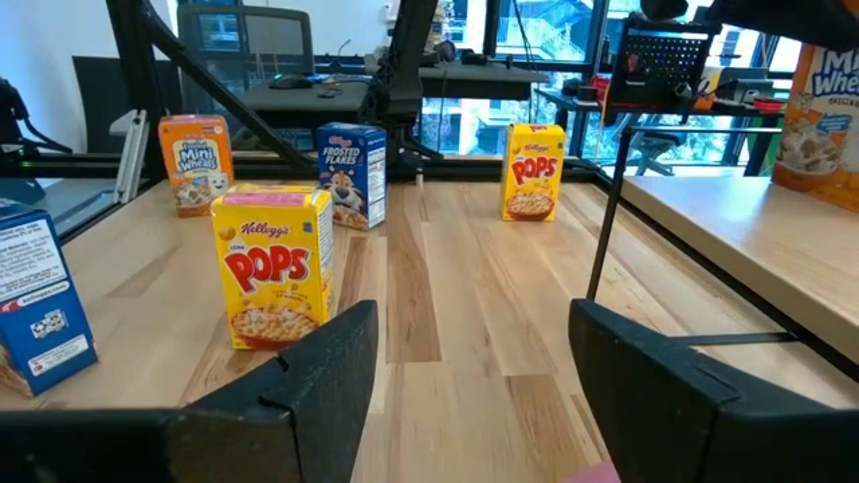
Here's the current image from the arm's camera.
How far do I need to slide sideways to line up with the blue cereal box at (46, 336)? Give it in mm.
271 mm left.
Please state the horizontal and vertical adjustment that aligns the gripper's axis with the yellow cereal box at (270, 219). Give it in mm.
125 mm left and 34 mm down.
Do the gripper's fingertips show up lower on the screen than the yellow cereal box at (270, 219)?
Yes.
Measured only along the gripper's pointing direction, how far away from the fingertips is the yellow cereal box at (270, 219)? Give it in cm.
Roughly 18.7 cm.
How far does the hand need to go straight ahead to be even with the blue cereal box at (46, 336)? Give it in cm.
Roughly 15.0 cm.
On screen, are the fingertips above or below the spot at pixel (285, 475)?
Above.
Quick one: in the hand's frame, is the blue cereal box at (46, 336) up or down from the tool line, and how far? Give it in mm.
104 mm down.
